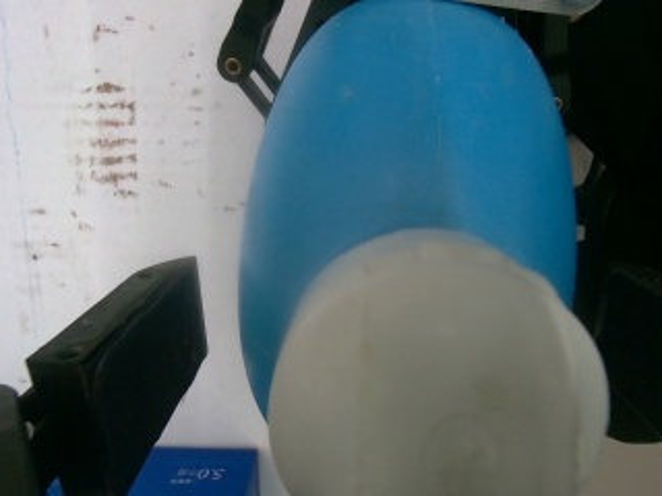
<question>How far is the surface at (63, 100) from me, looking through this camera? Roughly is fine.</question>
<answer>Depth: 29 cm.</answer>
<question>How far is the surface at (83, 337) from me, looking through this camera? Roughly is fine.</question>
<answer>Depth: 7 cm.</answer>
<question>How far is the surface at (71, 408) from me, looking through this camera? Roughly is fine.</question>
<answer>Depth: 6 cm.</answer>
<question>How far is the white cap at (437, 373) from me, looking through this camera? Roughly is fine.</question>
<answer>Depth: 5 cm.</answer>
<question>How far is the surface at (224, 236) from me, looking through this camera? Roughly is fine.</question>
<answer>Depth: 31 cm.</answer>
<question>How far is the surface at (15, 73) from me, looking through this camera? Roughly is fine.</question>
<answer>Depth: 28 cm.</answer>
